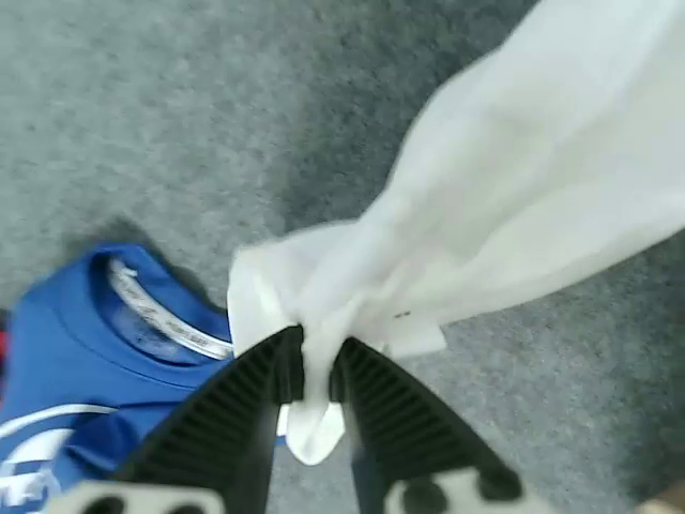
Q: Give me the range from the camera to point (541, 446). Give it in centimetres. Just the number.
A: 25.2
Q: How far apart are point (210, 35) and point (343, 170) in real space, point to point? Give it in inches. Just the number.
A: 3.9
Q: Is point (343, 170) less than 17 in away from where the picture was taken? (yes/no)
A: Yes
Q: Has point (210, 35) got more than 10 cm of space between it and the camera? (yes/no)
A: Yes
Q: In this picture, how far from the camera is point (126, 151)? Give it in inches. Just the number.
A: 10.9
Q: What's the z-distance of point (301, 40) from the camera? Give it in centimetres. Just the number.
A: 24.4
